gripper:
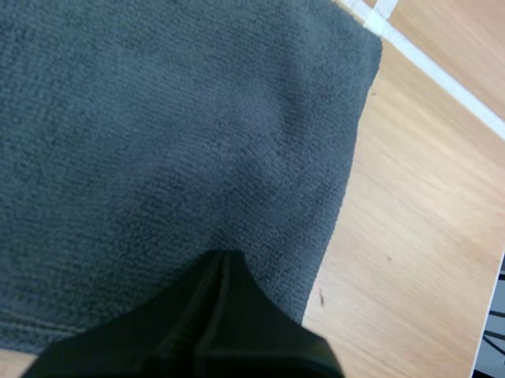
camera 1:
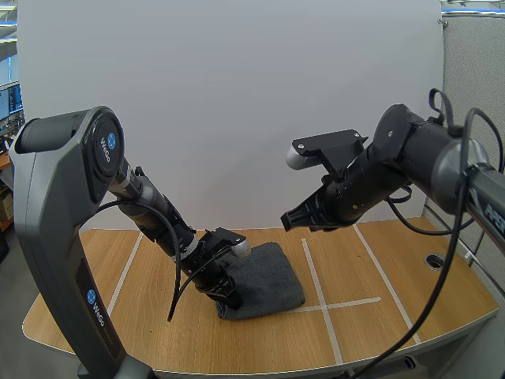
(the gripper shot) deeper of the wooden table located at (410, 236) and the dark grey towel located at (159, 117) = wooden table
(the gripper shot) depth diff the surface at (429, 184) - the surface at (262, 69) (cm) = 2.7
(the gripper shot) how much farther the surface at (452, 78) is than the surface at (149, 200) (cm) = 7.7
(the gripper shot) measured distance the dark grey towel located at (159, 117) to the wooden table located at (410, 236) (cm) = 14.5
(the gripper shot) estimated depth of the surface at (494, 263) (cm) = 18.6
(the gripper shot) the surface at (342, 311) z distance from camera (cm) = 15.0
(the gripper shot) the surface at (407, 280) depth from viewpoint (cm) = 16.5
